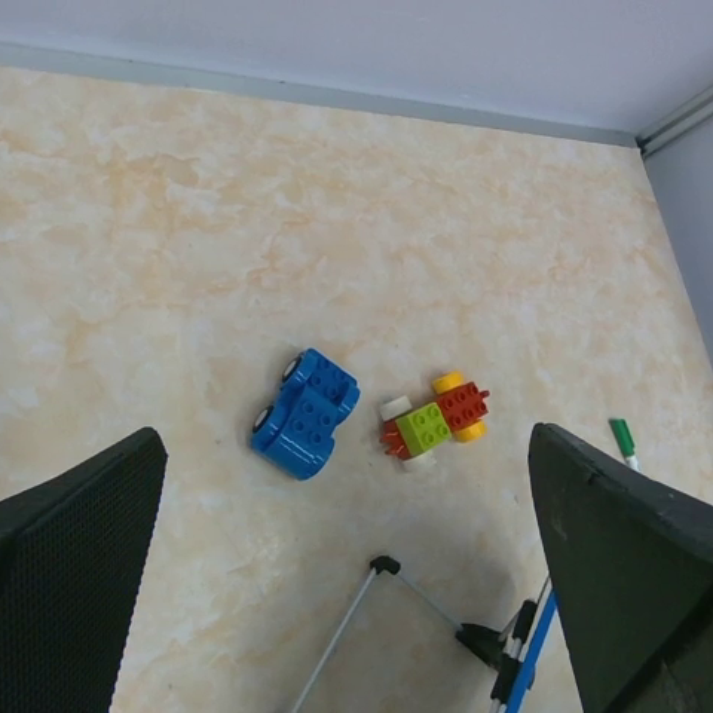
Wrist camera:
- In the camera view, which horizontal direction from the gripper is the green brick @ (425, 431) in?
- right
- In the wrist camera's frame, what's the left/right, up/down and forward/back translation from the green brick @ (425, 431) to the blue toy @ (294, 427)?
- left 10.0 centimetres; up 0.8 centimetres; back 4.4 centimetres
